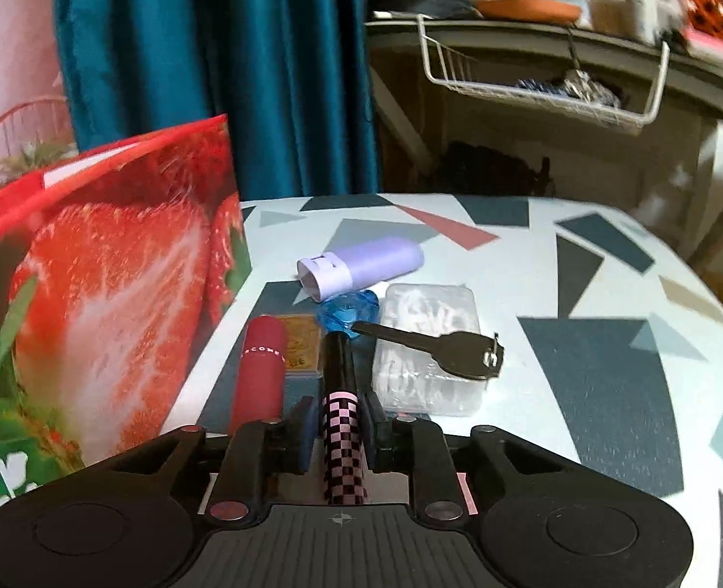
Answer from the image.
Question: Now find how far the spot at (378, 569) is from the spot at (432, 18). (Unit: centimetres)
Answer: They're about 61.2cm apart.

Question: camera to the spot at (432, 18) distance pls
(Unit: centimetres)
Answer: Somewhere near 43.3cm.

Question: How far away does the spot at (324, 258) sit from the point where this was shot (centimetres)?
Answer: About 26.7cm.

Question: Looking at this photo, is the spot at (441, 180) or the spot at (510, 519) farther from where the picture was taken?
Answer: I'd go with the spot at (441, 180).

Question: As seen in the photo, which lies farther from the camera: the spot at (378, 569) or the spot at (63, 298)?
Answer: The farther one is the spot at (63, 298).

Question: Can you estimate how far the spot at (570, 260) is from the spot at (441, 180) (centimetres)?
Answer: It's about 60.4cm.

Question: Where along the depth axis is the spot at (570, 260), counting from the camera (centimetres)?
Answer: It's roughly 30.8cm from the lens.

Question: The spot at (63, 298) and the spot at (324, 258): distance (centimetres)?
Answer: My estimate is 18.6cm.

